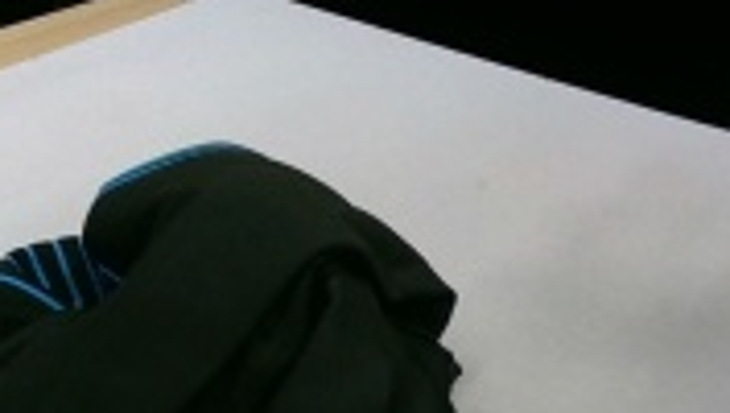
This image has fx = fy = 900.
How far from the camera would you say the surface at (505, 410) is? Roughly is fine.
13 inches
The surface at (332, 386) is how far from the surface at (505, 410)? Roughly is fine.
5 inches
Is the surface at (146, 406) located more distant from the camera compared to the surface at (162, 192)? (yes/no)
no
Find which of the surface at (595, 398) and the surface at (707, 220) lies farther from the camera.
the surface at (707, 220)
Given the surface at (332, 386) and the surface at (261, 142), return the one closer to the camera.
the surface at (332, 386)
